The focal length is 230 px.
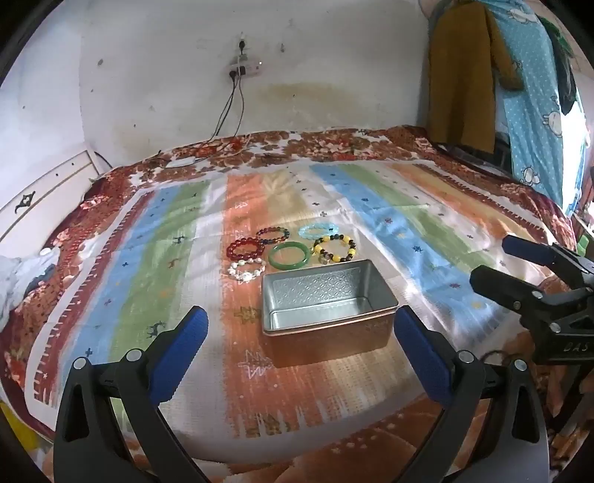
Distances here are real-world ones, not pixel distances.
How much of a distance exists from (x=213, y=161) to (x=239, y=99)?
0.375 meters

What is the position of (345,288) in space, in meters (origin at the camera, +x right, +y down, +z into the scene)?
(0.061, 0.060, 0.306)

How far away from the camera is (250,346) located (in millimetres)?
257

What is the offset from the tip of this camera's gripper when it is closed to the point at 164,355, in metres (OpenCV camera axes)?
(-0.050, 0.006, -0.065)

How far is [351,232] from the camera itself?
47.0 cm

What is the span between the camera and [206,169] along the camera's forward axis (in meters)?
0.878

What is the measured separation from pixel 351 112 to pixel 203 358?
1.341m

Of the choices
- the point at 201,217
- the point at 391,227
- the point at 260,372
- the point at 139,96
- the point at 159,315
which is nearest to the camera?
the point at 260,372

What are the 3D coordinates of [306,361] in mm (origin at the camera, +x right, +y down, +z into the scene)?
(6, 129, 232)

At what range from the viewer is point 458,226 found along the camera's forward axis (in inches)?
19.33

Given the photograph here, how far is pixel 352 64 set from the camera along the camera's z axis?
96.4cm

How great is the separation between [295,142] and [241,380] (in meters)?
1.051

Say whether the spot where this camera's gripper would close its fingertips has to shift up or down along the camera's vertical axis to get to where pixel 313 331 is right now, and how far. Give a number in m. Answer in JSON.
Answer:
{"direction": "down", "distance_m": 0.048}

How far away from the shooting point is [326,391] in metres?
0.205

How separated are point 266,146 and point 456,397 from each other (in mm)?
1118

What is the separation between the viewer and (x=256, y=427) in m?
0.169

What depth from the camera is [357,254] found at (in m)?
0.412

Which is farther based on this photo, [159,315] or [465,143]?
[465,143]

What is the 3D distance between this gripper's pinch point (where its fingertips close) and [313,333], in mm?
93

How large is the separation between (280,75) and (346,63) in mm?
384

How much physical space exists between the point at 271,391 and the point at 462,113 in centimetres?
142.7

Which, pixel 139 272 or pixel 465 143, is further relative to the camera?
pixel 465 143

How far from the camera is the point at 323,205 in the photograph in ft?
1.843

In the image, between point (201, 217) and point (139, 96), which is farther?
point (139, 96)

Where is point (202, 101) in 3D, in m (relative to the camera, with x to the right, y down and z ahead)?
(-0.502, -0.727, 0.913)

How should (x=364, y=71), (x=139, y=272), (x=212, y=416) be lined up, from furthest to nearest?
(x=364, y=71), (x=139, y=272), (x=212, y=416)

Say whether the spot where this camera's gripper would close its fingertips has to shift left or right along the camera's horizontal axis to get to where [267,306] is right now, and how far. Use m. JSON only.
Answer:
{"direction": "left", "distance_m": 0.038}
